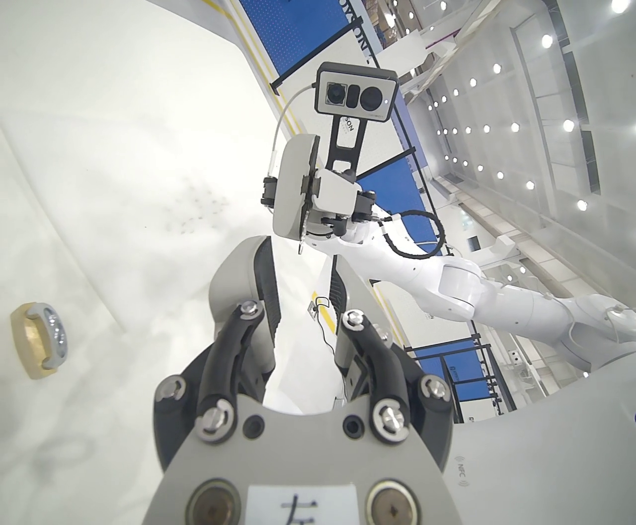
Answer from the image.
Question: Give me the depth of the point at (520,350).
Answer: Roughly 163.7 in.

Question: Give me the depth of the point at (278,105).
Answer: Roughly 100.1 in.

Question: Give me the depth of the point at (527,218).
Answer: Roughly 204.0 in.

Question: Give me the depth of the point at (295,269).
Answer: Roughly 19.6 in.

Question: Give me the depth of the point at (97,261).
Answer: Roughly 7.5 in.

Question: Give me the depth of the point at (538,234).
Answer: Roughly 192.1 in.

